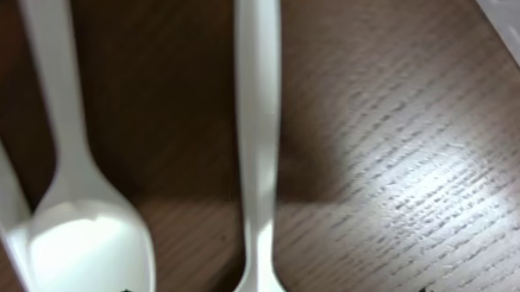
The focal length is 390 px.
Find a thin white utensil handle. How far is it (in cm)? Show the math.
Position in the image: (257, 1)
Edges: (237, 118), (279, 118)
Span in pixels = 279 - 237 = 42 px
Actual span ≈ 1.2 cm
Distance = focal length × actual span / span in pixels = 390 × 1.2 / 42 = 11.1 cm
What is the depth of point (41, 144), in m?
0.11
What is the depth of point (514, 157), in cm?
12.2
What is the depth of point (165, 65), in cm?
10.8
